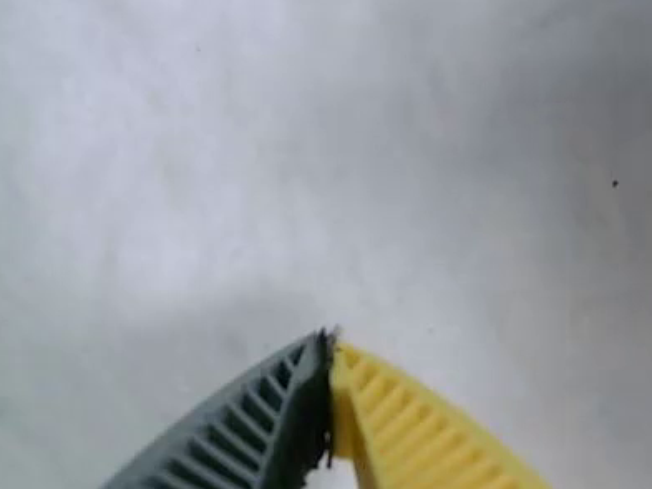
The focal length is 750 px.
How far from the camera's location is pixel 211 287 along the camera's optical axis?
14.7cm

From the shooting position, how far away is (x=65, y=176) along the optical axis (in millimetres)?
153

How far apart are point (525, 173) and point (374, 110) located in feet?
0.11

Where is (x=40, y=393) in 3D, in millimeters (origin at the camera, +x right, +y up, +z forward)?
(-54, -28, 148)

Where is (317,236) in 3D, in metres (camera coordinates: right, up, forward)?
(-0.002, 0.002, 0.146)

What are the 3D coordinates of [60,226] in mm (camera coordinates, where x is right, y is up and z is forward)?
(-52, 4, 152)

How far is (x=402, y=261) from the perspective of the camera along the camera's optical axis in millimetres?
144

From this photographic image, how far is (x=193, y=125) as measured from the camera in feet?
0.50

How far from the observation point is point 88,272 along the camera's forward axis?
0.492 feet

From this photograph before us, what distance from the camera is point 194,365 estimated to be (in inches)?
5.72

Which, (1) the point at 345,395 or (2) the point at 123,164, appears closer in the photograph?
(1) the point at 345,395

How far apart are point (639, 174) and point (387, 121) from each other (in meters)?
0.05

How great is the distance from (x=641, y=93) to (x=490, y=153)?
1.26 inches

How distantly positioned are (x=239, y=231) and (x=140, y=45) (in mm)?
44

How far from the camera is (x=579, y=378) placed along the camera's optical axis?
0.14 metres

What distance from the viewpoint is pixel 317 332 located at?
0.13 m

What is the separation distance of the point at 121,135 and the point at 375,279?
0.06 meters

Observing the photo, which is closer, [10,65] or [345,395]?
[345,395]

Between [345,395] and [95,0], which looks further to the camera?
[95,0]

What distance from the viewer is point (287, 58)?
0.498ft

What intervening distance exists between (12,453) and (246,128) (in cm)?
7.6
